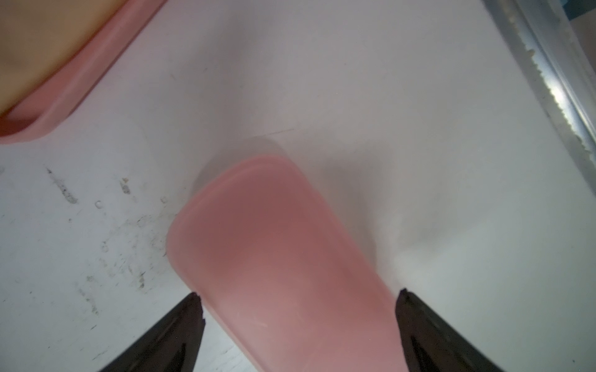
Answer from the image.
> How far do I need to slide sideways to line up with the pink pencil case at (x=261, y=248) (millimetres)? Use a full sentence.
To be in line with the pink pencil case at (x=261, y=248), the fingertips should slide 20 mm left.
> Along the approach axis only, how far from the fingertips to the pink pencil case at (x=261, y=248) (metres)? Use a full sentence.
The axial distance from the jaws to the pink pencil case at (x=261, y=248) is 0.022 m.
